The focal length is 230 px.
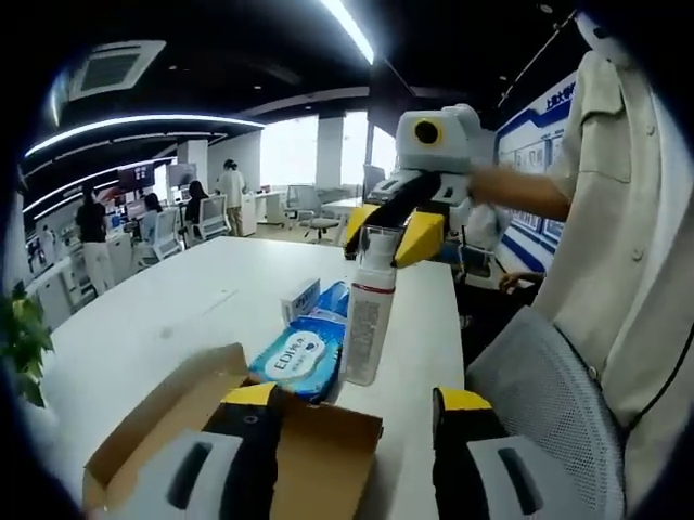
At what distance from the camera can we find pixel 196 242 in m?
2.427

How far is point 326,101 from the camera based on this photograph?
351.7 cm

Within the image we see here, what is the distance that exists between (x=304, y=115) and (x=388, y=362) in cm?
522.0

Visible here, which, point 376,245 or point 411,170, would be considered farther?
point 411,170

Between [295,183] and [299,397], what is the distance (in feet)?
16.450

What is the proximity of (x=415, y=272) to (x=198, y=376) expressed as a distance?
662 millimetres

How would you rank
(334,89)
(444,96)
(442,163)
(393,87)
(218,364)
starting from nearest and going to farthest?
(442,163), (218,364), (393,87), (444,96), (334,89)

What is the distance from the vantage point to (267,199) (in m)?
4.302

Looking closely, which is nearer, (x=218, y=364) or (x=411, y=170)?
(x=411, y=170)

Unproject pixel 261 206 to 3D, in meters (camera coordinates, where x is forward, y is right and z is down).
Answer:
(4.392, -2.052, -1.625)

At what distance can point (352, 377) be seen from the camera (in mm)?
170

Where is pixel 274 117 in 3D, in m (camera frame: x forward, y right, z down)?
(3.901, -1.867, -3.707)

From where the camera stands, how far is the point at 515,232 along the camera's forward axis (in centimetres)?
244.3

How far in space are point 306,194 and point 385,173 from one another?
260.9 centimetres

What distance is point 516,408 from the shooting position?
21.9 centimetres

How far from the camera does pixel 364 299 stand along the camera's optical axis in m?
0.149

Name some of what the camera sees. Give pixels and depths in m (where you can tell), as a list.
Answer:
- blue wet-wipe pack (301,355): 0.322 m
- open cardboard shoe box (163,424)
- white table (163,314): 0.431 m
- spray bottle (369,320): 0.152 m

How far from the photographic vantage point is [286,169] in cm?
444.0
